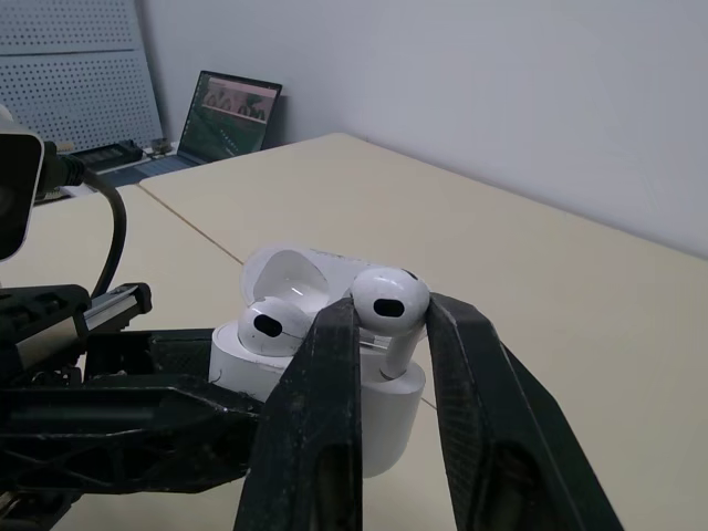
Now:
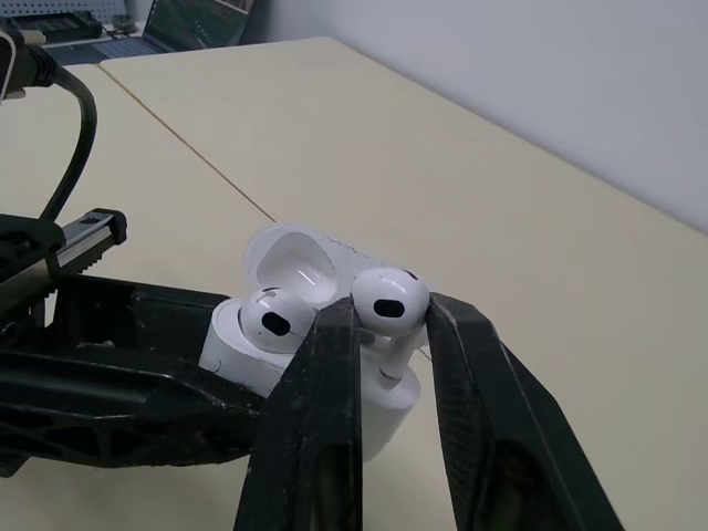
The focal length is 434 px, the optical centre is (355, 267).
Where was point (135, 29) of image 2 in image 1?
[170, 148]
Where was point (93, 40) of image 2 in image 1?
[135, 163]
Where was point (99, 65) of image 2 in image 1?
[138, 184]
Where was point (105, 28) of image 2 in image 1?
[145, 151]
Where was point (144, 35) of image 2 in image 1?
[178, 153]
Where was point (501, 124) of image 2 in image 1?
[504, 188]
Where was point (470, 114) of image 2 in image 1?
[474, 183]
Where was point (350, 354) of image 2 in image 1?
on the gripper
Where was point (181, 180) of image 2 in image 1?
[211, 270]
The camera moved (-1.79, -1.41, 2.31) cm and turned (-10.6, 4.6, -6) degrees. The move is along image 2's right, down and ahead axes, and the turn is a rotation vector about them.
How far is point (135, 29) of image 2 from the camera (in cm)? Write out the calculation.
Match in image 1: (170, 148)
Lens distortion: small
Without the rotation = (170, 148) rotated by (10.6, -4.6, 6) degrees = (130, 25)
Disparity in x = 130 - 135 = -5 px, too small to triangulate
Estimated depth ~ 99.3 cm
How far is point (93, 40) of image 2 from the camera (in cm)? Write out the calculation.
Match in image 1: (135, 163)
Lens distortion: small
Without the rotation = (135, 163) rotated by (10.6, -4.6, 6) degrees = (89, 38)
Disparity in x = 89 - 93 = -4 px, too small to triangulate
Estimated depth ~ 92.2 cm
